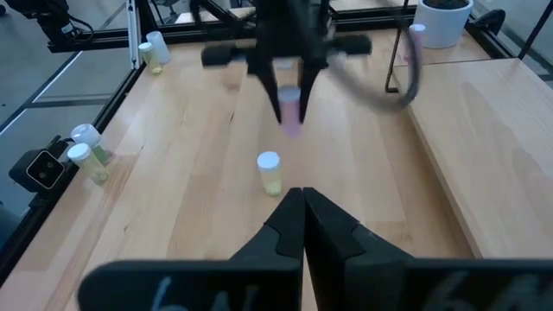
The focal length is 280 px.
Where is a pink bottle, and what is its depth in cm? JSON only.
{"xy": [289, 92], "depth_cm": 32.5}
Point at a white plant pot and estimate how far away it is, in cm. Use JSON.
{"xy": [444, 22], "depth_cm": 53.1}
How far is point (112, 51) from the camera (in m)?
0.736
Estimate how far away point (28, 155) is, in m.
0.388
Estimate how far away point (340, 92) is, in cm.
50.2
